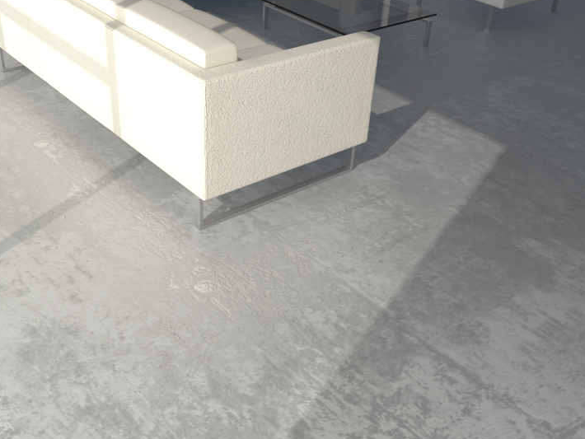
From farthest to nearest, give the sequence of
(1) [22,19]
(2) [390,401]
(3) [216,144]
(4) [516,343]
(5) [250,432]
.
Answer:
(1) [22,19]
(3) [216,144]
(4) [516,343]
(2) [390,401]
(5) [250,432]

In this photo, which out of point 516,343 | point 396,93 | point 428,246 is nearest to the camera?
point 516,343

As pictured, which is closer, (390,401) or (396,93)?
(390,401)

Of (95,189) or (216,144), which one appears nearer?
(216,144)

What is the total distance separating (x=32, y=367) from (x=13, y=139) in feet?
4.63

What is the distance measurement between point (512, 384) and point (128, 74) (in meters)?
1.66

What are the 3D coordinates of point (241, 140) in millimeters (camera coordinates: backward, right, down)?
(-2485, -175, -268)

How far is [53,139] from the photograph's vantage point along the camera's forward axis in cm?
314

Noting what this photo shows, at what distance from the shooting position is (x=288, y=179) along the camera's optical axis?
9.76 feet

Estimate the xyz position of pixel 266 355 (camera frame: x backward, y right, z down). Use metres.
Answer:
(-2.11, -0.08, 0.39)

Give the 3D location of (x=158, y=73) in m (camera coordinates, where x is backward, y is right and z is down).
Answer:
(-2.46, -0.45, -0.49)

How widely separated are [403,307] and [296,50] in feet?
3.13

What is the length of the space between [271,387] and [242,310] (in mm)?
336

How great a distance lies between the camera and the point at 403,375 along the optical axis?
208 cm

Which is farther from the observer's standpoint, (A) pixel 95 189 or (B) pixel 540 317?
(A) pixel 95 189

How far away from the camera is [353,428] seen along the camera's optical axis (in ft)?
6.25

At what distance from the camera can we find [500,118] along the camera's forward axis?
3.60m

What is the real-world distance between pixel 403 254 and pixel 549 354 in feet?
2.00

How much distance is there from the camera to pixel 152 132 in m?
2.63

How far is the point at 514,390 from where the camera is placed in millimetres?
2054

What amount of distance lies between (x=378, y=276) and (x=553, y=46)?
2765mm

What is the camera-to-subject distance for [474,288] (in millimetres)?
2438

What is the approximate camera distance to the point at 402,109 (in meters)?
3.62
